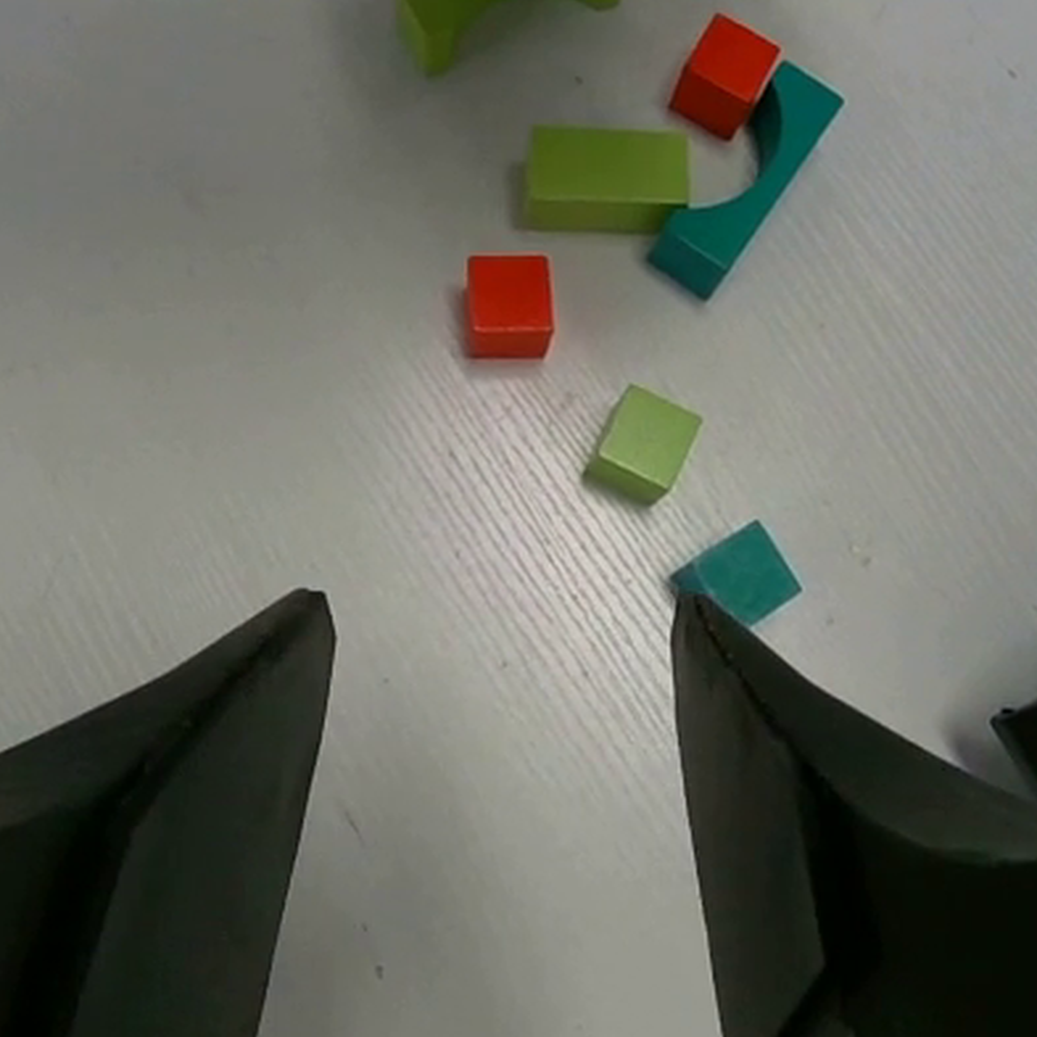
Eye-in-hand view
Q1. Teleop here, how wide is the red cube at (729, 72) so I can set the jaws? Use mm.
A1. about 25 mm

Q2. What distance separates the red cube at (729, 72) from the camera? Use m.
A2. about 0.33 m

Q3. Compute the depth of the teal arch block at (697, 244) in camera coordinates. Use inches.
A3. about 13 in

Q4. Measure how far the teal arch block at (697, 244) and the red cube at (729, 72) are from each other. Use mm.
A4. about 61 mm

